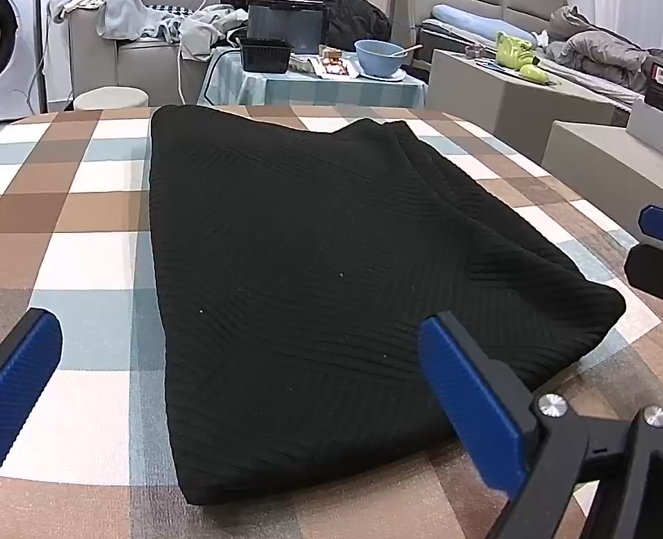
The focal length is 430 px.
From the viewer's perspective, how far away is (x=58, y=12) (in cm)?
160.5

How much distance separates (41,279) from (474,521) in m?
0.33

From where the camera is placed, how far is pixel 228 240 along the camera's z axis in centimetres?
30.2

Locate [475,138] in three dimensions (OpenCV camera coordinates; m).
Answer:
(0.259, -0.213, 0.695)

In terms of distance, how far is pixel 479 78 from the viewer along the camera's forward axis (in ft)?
3.74

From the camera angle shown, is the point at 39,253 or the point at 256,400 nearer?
the point at 256,400

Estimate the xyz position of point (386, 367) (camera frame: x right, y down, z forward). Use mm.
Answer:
(32, 55, 235)

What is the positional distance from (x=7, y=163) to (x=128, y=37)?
189.3 cm

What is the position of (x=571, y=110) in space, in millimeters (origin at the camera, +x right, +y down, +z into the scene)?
(789, -441, 1136)

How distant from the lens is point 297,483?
189mm

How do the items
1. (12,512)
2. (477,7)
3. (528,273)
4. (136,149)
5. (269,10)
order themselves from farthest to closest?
(477,7), (269,10), (136,149), (528,273), (12,512)

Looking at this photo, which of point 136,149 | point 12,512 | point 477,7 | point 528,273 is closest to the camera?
point 12,512

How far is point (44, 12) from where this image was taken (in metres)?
1.76

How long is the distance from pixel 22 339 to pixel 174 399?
11.0 centimetres

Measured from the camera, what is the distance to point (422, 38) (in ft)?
10.25

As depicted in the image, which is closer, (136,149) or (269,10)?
(136,149)

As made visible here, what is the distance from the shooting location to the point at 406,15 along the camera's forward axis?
10.886 feet

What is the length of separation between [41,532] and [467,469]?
0.725 ft

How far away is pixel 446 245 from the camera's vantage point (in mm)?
345

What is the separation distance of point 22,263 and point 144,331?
5.12 inches

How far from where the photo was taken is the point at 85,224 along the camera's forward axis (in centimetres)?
33.9

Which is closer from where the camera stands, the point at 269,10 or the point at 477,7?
the point at 269,10

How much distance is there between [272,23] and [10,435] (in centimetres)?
181.5
